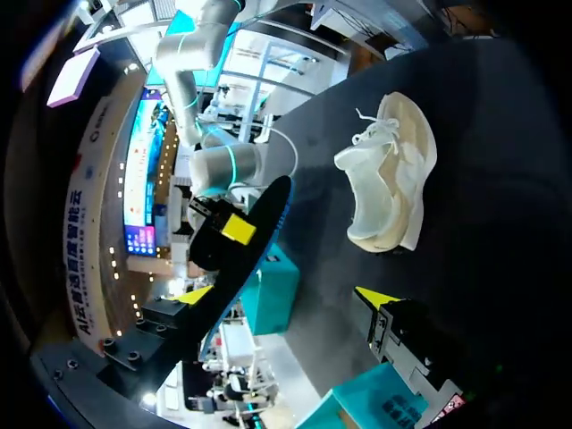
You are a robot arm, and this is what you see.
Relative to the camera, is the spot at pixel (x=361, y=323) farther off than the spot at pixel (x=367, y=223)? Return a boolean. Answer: False
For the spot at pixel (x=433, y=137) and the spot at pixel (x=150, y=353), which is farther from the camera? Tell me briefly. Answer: The spot at pixel (x=433, y=137).
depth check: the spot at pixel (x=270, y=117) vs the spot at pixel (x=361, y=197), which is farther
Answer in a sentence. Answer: That's the spot at pixel (x=270, y=117).
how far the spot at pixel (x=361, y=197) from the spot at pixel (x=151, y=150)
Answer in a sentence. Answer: The distance is about 675.6 cm.
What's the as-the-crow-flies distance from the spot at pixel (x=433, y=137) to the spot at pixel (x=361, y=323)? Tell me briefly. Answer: Somewhere around 31.8 cm.
